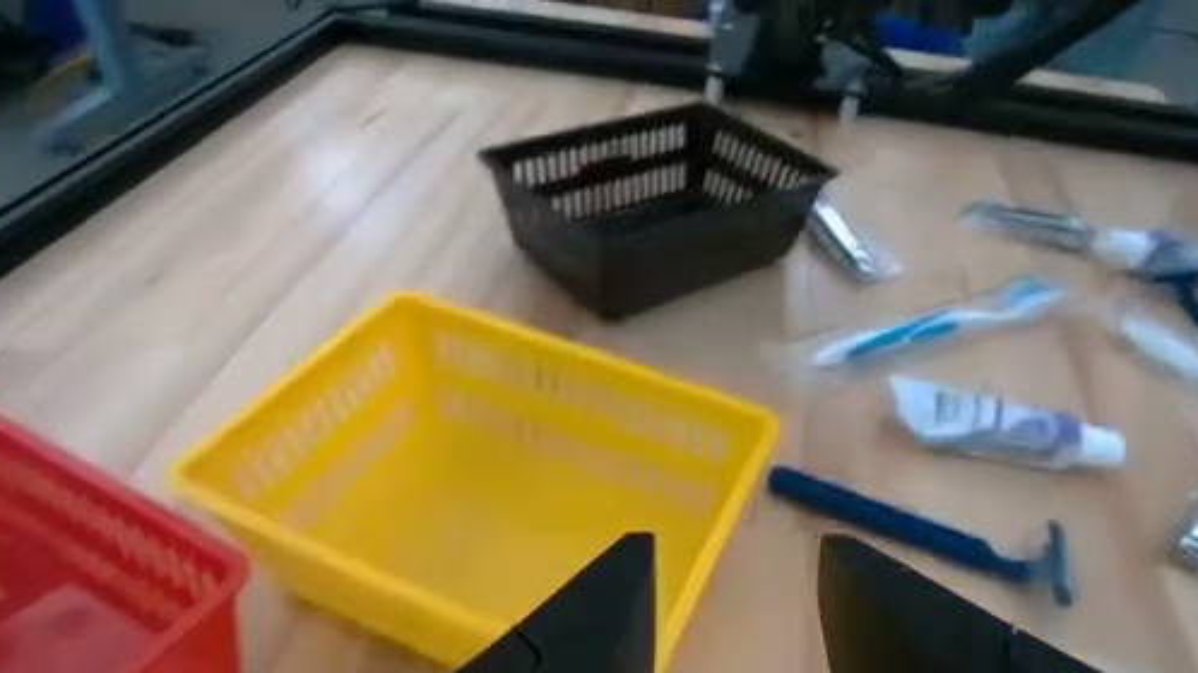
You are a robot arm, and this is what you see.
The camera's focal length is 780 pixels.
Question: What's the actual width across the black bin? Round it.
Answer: 17 centimetres or so.

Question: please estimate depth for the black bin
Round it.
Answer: The depth is 46 centimetres.

